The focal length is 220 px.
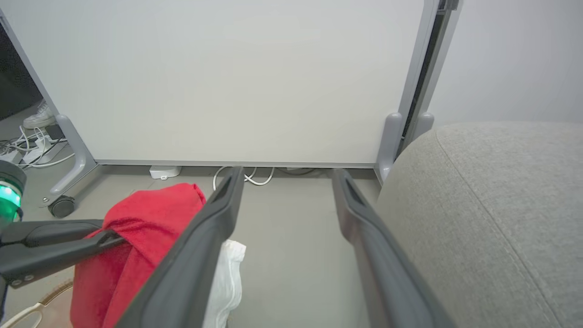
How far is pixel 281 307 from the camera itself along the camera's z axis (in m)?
0.435

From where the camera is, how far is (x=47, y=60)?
54.2 cm

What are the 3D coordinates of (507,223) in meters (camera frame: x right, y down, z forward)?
(0.176, 0.049, 0.172)

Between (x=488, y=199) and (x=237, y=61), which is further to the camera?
(x=237, y=61)

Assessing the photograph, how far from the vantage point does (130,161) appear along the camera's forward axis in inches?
28.60

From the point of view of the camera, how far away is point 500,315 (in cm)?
14.1

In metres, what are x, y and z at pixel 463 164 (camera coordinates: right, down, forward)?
(0.191, 0.002, 0.239)

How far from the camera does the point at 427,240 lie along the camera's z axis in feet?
0.753

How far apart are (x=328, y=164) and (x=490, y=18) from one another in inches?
19.20

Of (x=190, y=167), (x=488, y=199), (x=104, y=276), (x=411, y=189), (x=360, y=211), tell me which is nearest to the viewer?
(x=360, y=211)

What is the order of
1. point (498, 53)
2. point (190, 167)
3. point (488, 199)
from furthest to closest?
point (190, 167) > point (498, 53) > point (488, 199)

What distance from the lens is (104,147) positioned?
70.0 cm

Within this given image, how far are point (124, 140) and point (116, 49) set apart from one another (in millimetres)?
273

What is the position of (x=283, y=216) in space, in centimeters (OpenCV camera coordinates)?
(-1.8, 15.0, 61.7)

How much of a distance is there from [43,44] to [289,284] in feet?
2.724

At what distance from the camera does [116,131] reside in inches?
25.97

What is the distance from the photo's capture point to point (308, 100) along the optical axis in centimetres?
56.3

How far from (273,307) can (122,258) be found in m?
0.353

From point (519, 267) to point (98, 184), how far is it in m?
1.019

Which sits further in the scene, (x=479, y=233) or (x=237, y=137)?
(x=237, y=137)

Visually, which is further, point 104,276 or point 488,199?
point 488,199

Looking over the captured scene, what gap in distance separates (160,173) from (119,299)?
685 mm

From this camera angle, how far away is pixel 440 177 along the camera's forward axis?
0.248m
